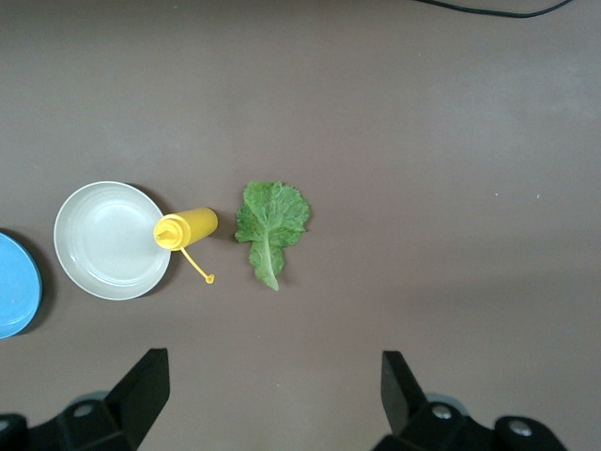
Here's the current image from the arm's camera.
sideways offset the leaf vs gripper
A rough figure will do. -> Left by 3 centimeters.
fingertips to the leaf, forward component along the gripper's pointing direction only? A rough figure will do. -> Around 42 centimeters.
which direction should the robot hand go, and how much, to face the yellow squeeze bottle straight on
A rough figure will do. -> Left by 14 centimeters; up by 2 centimeters.
How far is the yellow squeeze bottle from where the picture was taken? A rough figure will do. -> Around 46 centimeters.
tell me up or down in the wrist image to point at the leaf -> Up.
